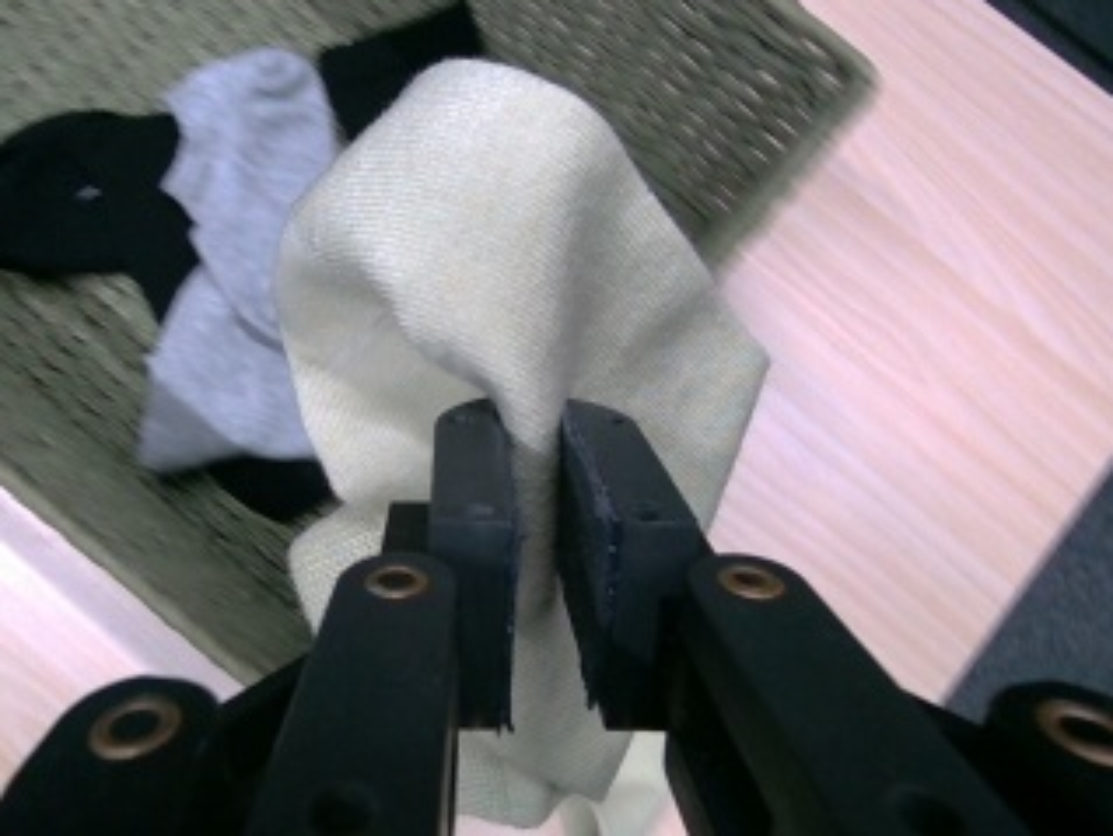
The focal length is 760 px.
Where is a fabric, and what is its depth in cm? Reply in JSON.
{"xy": [257, 145], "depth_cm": 32.0}
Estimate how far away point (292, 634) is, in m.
0.284
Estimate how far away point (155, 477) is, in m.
0.319
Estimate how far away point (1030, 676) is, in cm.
96.3
